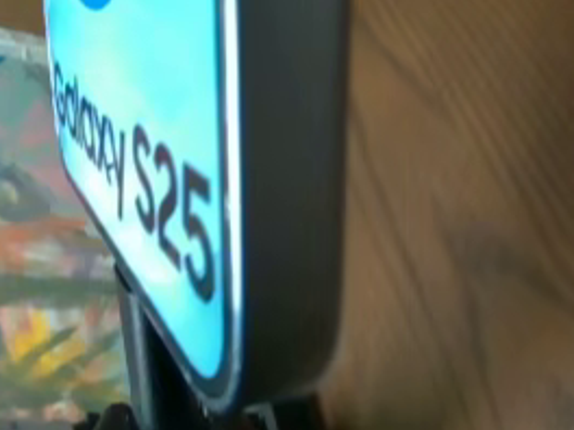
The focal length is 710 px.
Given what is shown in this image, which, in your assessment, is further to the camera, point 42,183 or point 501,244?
point 42,183

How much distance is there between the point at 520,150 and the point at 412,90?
0.308ft

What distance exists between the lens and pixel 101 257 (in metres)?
1.076

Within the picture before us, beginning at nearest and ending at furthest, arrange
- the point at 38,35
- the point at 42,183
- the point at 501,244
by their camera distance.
1. the point at 501,244
2. the point at 38,35
3. the point at 42,183

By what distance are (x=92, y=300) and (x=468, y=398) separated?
881 millimetres

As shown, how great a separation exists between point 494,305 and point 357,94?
0.178 meters

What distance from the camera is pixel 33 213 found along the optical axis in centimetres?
96.9

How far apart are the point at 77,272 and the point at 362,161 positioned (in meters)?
0.736

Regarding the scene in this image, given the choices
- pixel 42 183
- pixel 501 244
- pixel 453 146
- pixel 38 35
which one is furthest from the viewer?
pixel 42 183

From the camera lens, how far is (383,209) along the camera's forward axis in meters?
0.444

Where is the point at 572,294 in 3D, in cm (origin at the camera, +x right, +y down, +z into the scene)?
(11.8, 3.3, 32.8)

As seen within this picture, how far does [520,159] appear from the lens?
361 millimetres

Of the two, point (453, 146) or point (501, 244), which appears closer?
point (501, 244)

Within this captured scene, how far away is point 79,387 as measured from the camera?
51.96 inches

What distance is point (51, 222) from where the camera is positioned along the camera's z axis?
992 mm

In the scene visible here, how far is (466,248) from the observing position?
1.258 ft

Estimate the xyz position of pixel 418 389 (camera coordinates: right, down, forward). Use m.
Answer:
(0.067, 0.093, 0.400)

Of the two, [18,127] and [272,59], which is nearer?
[272,59]

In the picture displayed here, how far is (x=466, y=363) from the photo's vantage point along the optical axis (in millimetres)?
374

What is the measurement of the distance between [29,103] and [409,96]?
1.835 ft

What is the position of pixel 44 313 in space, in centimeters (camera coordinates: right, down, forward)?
(-40.6, 16.7, 114.1)

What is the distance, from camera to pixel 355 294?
17.97 inches

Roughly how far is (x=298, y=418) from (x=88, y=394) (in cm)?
98.5
